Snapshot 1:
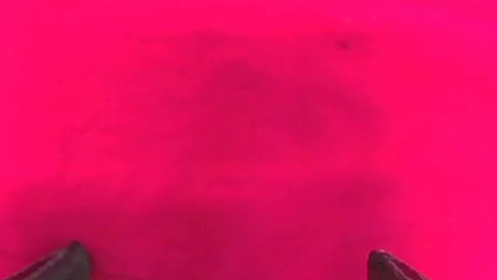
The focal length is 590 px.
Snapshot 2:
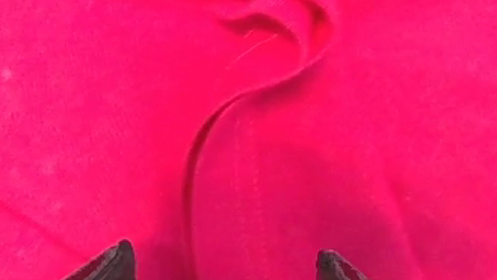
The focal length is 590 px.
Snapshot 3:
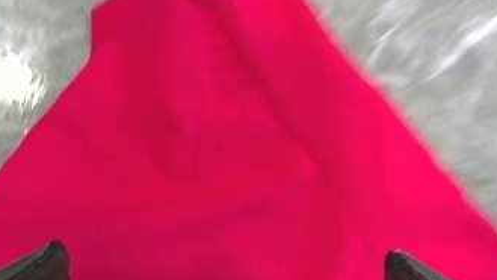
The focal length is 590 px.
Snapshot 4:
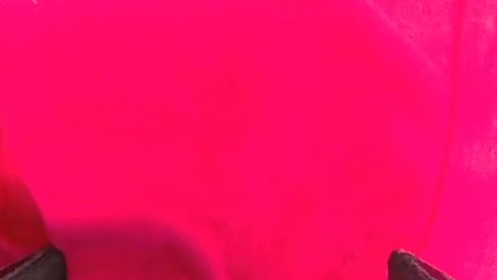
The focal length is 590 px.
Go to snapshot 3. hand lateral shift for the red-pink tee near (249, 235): 0.6 cm to the right
